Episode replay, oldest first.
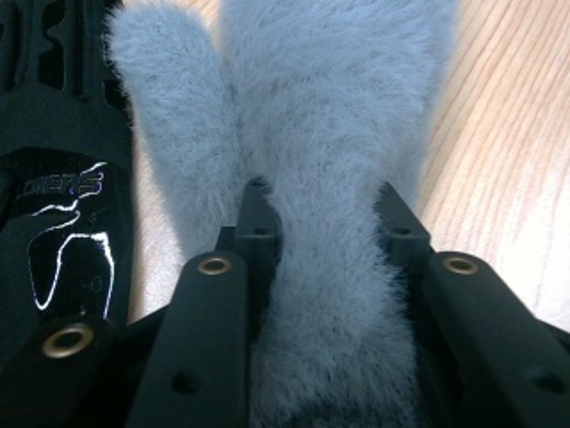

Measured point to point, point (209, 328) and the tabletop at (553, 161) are 12.8cm apart.
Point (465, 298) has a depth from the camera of 6.7cm.
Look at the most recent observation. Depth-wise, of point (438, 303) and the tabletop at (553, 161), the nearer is point (438, 303).
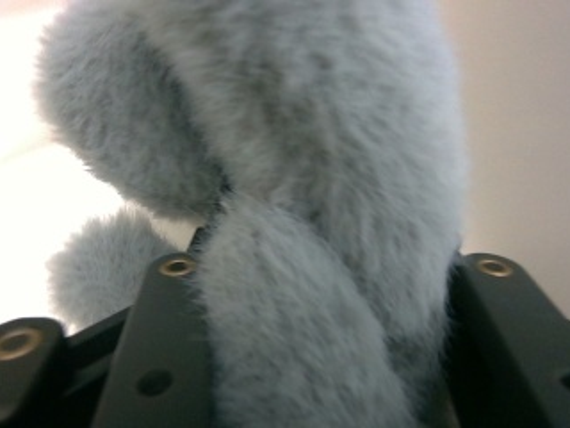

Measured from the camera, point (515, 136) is 20.8cm away.
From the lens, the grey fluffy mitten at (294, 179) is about 6.9cm away.
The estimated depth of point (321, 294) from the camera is 6.2cm.
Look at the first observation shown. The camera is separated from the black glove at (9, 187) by 12.5cm.
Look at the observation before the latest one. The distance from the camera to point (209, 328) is 6.0cm.
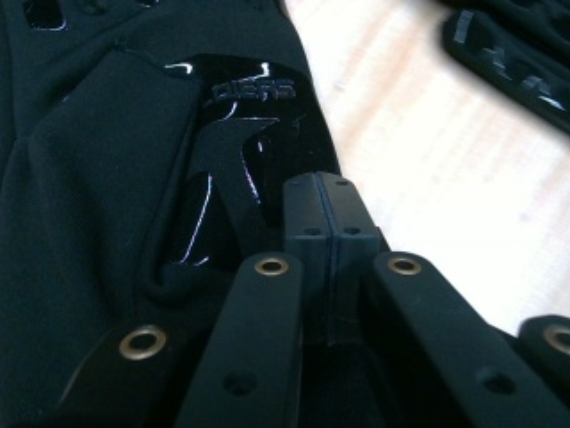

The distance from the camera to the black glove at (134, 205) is 10.3cm.
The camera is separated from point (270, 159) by 11.2cm.
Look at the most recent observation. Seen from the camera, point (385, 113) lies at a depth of 13.6cm.
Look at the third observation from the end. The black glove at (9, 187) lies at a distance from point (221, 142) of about 7.1cm.
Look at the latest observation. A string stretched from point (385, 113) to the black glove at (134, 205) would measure 8.9cm.
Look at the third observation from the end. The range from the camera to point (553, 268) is 11.7cm.
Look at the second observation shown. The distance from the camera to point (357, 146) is 6.5cm.
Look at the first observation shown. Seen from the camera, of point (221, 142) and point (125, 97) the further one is point (125, 97).
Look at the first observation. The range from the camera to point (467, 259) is 8.0cm.
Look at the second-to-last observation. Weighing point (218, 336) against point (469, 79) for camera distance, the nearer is point (218, 336).
